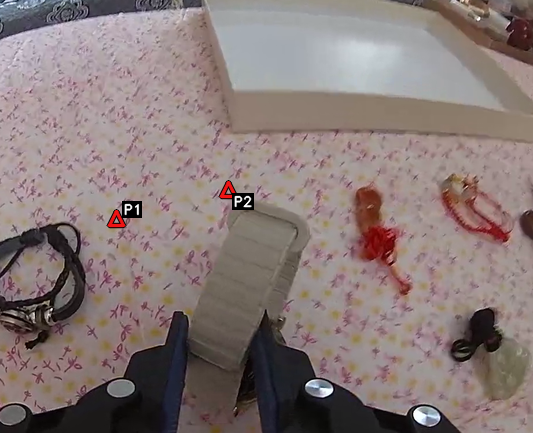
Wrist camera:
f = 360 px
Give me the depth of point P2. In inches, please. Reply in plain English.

Somewhere near 8.1 inches.

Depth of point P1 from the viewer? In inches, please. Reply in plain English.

Roughly 7.2 inches.

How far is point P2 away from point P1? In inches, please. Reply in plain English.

About 2.6 inches apart.

